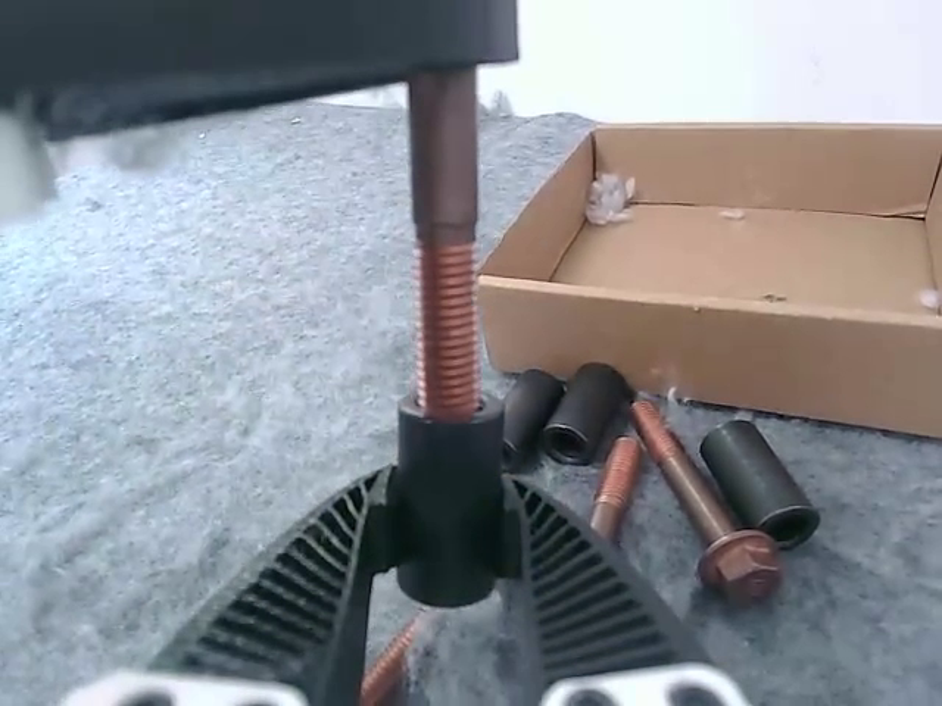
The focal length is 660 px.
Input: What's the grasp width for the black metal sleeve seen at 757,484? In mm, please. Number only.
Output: 19
